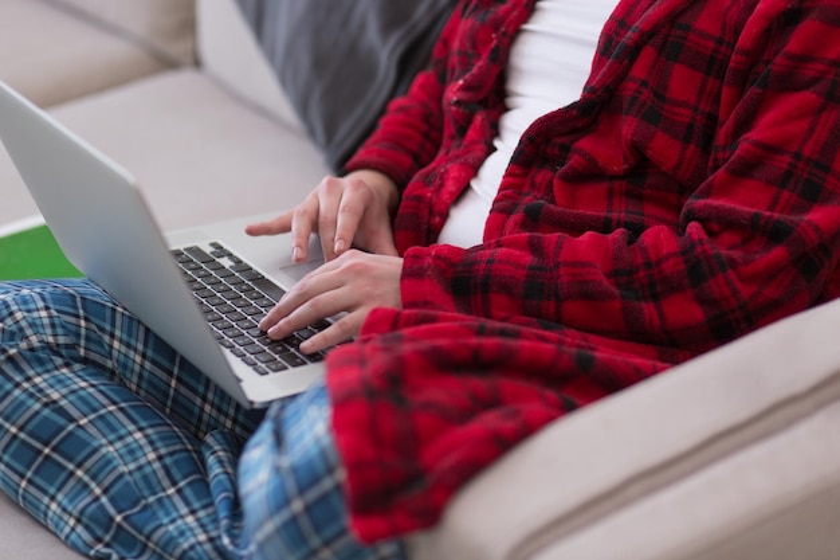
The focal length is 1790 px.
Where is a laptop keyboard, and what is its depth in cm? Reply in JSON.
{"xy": [242, 308], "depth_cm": 181.3}
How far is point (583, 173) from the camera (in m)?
1.841
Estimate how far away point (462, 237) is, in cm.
193.7
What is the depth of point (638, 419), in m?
1.490
